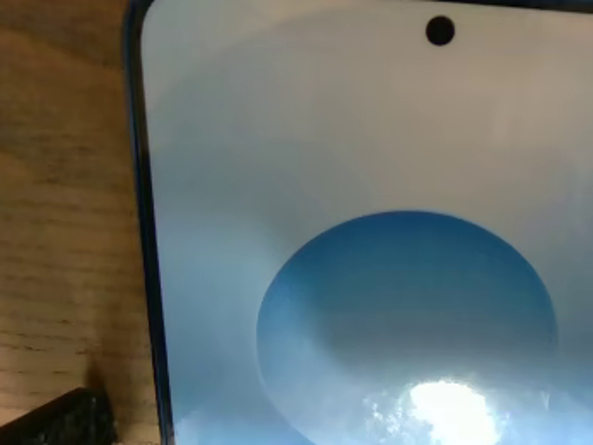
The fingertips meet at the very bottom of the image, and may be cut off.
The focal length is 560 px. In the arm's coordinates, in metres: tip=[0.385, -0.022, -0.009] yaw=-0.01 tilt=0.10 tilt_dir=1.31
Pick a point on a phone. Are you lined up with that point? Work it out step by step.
Phone: pixel (431, 149)
Going straight down, the gripper lands at: (374, 423)
Gap right in the image: about 0.007 m
Gap up in the image: about 0.049 m
Image right, in the arm's axes = (cos(yaw), sin(yaw)) = (cos(-0.01), sin(-0.01)) = (1.000, -0.010)
Image up, in the arm's axes = (-sin(yaw), cos(yaw)) = (0.010, 1.000)
Move = gap right * image right + gap up * image up = 0.007 * (1.000, -0.010) + 0.049 * (0.010, 1.000) = (0.007, 0.049) m
New position = tip + move = (0.385, -0.022) + (0.007, 0.049) = (0.392, 0.027) m
Length of the move = sqrt(0.007^2 + 0.049^2) = 0.049 m
Lined up (within 0.02 m)? 0.049 >= 0.02, so no
